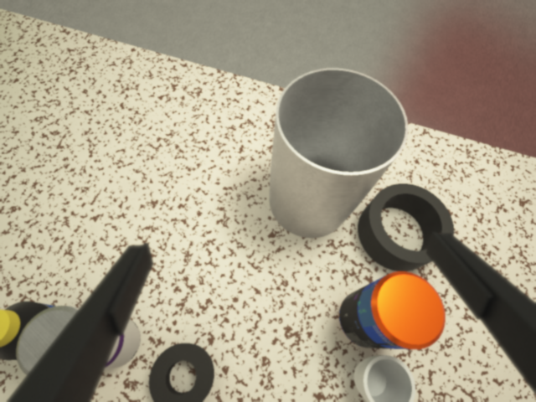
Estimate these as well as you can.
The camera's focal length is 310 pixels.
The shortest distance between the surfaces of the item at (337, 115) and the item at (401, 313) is 7.7 centimeters.
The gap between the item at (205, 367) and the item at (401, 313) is 15.5 centimeters.
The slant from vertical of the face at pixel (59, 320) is 90 deg.
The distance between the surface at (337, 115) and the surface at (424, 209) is 17.6 centimeters.
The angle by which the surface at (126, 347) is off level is 90 deg.
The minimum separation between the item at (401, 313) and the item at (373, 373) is 0.6 centimeters.
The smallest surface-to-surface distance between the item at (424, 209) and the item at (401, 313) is 3.9 centimeters.
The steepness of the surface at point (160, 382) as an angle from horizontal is 0 deg.
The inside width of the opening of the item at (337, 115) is 11.6 centimeters.
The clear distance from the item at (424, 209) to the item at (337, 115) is 1.6 centimeters.
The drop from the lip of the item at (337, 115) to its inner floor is 17.2 centimeters.
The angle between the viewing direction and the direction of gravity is 25 deg.
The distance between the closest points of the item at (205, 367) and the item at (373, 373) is 15.3 centimeters.
